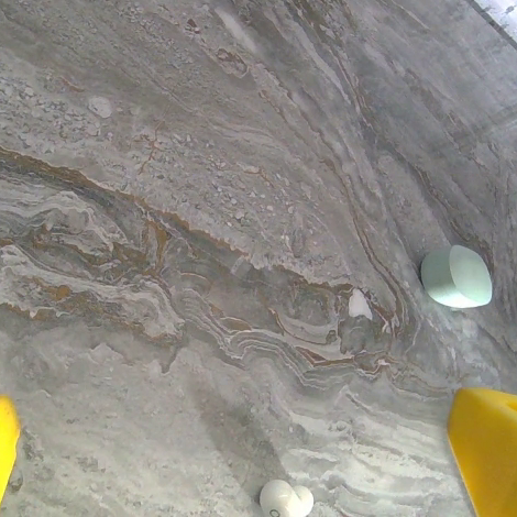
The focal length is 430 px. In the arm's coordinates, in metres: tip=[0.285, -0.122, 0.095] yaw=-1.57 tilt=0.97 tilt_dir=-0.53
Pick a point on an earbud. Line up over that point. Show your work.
Earbud: at (286, 498)
Spot straight below the gripper: (96, 413)
Offset right in the picture ≈ 0.080 m
Offset up in the picture ≈ -0.033 m
Picture right, in the arm's axes = (cos(yaw), sin(yaw)) = (cos(-1.57), sin(-1.57)) = (0.001, -1.000)
Picture up, in the arm's axes = (-sin(yaw), cos(yaw)) = (1.000, 0.001)
Move = offset right × picture right + offset up × picture up = 0.080 × (0.001, -1.000) + (-0.033) × (1.000, 0.001) = (-0.033, -0.080) m
Goal = tip + move = (0.285, -0.122) + (-0.033, -0.080) = (0.252, -0.202) m
Distance to move = √((-0.033)² + (-0.080)²) = 0.087 m
Already lined up (within 0.02 m)? 0.087 ≥ 0.02, so no
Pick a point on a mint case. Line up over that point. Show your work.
Mint case: at (455, 278)
Spot straight below the gripper: (96, 413)
Offset right in the picture ≈ 0.227 m
Offset up in the picture ≈ 0.084 m
Picture right, in the arm's axes = (cos(yaw), sin(yaw)) = (cos(-1.57), sin(-1.57)) = (0.001, -1.000)
Picture up, in the arm's axes = (-sin(yaw), cos(yaw)) = (1.000, 0.001)
Move = offset right × picture right + offset up × picture up = 0.227 × (0.001, -1.000) + 0.084 × (1.000, 0.001) = (0.084, -0.227) m
Goal = tip + move = (0.285, -0.122) + (0.084, -0.227) = (0.369, -0.349) m
Distance to move = √(0.084² + (-0.227)²) = 0.242 m
Already lined up (within 0.02 m)? 0.242 ≥ 0.02, so no
